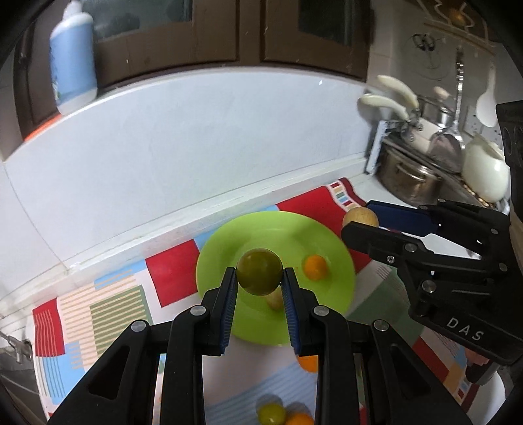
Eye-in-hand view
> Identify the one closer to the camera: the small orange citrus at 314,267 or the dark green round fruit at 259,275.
The dark green round fruit, I think.
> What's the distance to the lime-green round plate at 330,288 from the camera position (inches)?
It's 9.7 inches away.
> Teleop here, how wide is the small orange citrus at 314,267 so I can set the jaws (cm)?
Somewhere near 3.3 centimetres.
